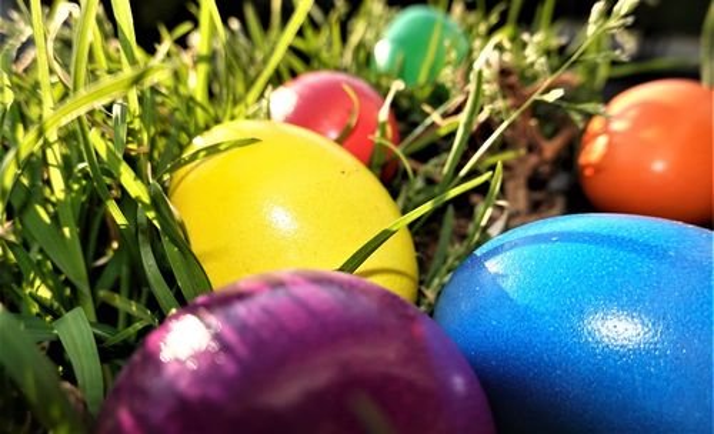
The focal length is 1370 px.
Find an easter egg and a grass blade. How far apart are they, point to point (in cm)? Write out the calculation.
Easter egg: pixel (290, 210), depth ≈ 27.4 cm
Grass blade: pixel (407, 220), depth ≈ 26.4 cm
Offset in the image plane ≈ 2.3 cm
Depth offset = 27.4 - 26.4 = 1.0 cm
Straight-line distance = √(offset in the image plane² + depth offset²) = √(2.3² + 1.0²) = 2.5 cm
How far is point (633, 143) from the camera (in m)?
0.359
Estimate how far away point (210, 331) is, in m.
0.216
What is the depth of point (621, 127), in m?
0.364
